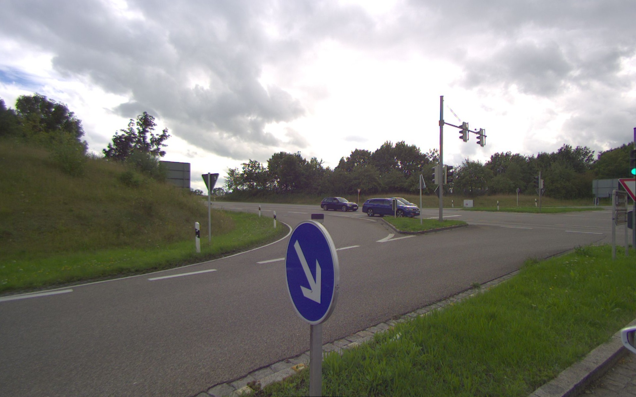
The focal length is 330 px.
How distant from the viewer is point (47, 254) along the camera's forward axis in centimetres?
958

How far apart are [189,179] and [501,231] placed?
122 ft

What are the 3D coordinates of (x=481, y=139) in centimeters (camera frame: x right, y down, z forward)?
(1227, -447, 2477)

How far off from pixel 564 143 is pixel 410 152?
105ft

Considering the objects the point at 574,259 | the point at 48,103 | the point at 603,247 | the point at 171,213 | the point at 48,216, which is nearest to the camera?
the point at 574,259

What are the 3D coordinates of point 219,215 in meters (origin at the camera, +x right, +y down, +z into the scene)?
(-6.85, 0.93, 22.07)

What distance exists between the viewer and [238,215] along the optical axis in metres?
26.2

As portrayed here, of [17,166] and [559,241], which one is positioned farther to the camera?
[17,166]

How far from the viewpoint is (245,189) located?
79.6m

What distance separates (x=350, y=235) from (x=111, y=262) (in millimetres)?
9002

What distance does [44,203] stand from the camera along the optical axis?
38.9ft

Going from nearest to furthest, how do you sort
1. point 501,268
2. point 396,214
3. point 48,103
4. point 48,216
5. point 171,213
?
point 501,268
point 48,216
point 171,213
point 396,214
point 48,103

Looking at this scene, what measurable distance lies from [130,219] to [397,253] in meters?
11.1

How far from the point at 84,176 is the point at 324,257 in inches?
500

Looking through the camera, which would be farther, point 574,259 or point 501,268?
point 501,268

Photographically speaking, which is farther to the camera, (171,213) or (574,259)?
(171,213)

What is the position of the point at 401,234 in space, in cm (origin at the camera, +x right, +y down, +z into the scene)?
(365, 142, 1460)

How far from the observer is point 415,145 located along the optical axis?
78.3 metres

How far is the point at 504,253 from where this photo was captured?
955 cm

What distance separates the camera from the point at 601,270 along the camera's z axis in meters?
6.17

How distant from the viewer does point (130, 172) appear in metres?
17.4

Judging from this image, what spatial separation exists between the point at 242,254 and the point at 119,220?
21.2 feet

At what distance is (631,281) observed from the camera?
5.46m
